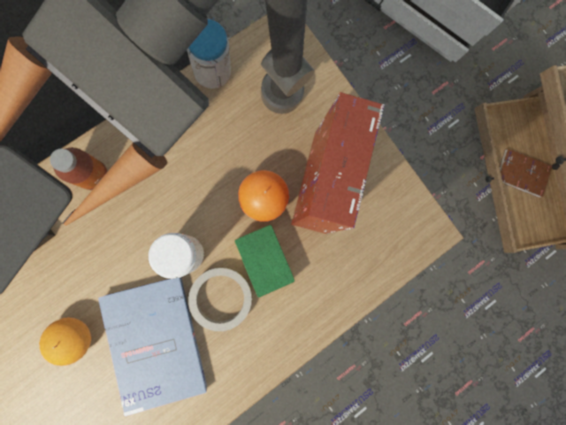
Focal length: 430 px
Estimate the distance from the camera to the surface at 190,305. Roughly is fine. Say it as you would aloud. Sixty-seven centimetres.
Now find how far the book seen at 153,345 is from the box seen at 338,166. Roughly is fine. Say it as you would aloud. Forty centimetres.
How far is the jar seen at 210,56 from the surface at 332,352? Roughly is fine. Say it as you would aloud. One hundred twenty-eight centimetres.
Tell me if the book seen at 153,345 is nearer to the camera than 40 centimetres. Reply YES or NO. NO.
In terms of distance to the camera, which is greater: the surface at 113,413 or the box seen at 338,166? The surface at 113,413.
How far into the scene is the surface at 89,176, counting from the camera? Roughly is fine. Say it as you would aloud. Sixty-three centimetres.
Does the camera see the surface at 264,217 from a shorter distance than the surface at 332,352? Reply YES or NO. YES.
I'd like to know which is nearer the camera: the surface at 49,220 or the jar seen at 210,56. The surface at 49,220.
